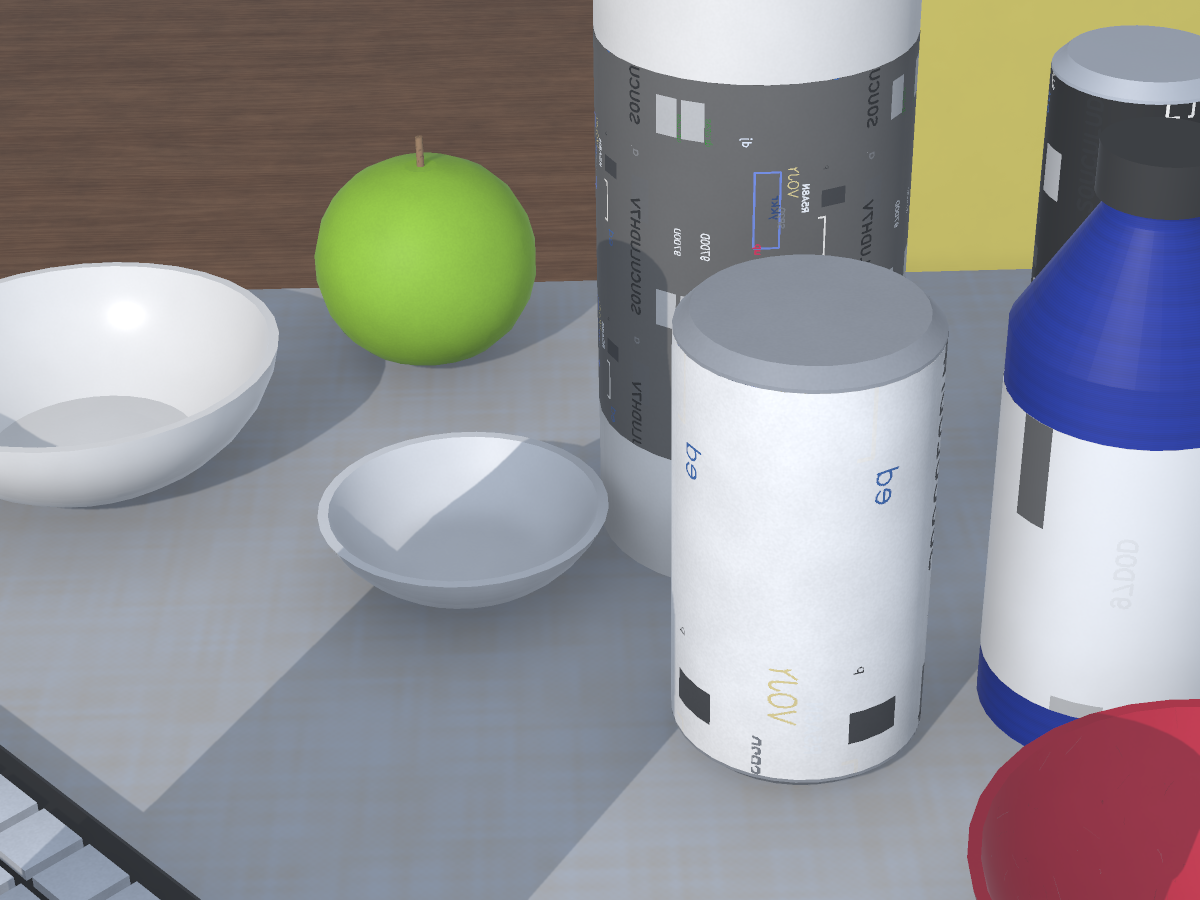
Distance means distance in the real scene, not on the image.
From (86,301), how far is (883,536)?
0.329 meters

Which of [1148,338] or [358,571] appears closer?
[1148,338]

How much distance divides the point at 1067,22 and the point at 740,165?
1860 mm

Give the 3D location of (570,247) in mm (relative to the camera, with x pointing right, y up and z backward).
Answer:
(-34, 232, -2598)

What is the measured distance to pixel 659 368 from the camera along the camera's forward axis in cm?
62.8

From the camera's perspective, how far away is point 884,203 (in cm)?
60.9

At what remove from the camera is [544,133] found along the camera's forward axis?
288.4 centimetres

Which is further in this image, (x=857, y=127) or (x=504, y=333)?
(x=504, y=333)

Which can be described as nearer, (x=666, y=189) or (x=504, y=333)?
(x=666, y=189)

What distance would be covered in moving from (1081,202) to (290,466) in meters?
0.257

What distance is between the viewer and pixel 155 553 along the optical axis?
67.6 cm

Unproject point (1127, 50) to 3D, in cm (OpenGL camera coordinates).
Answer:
(15.1, 11.4, -65.0)

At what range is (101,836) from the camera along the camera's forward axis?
0.545m

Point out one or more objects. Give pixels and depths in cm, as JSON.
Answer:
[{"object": "bowl", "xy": [463, 517], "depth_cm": 68.3}, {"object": "bottle", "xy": [1102, 454], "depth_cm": 53.8}]

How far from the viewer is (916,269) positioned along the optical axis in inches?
98.27

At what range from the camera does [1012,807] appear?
0.518m

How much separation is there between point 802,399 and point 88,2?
299.1cm

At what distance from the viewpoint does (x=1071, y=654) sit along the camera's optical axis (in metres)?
0.569
